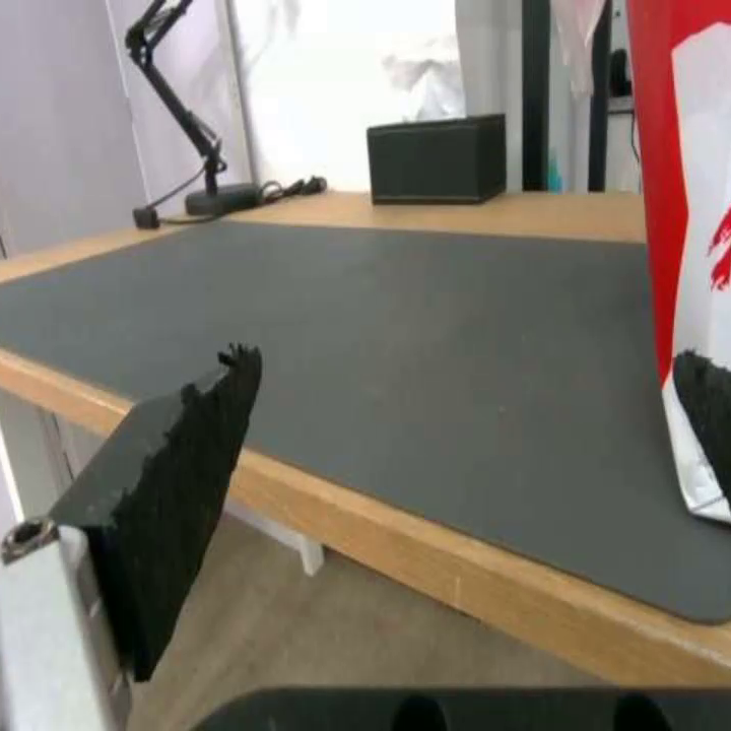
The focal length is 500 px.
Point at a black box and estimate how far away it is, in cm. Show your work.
Location: (449, 160)
Opposite edges: (369, 168), (505, 156)
Apparent span = sqrt((505 - 369)^2 + (168 - 156)^2) = 137 px
Physical span ≈ 22.6 cm
Depth = focal length * physical span / apparent span = 500 * 22.6 / 137 = 82.5 cm
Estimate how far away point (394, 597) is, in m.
1.283
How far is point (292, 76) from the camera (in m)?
1.037
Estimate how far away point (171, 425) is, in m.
0.090
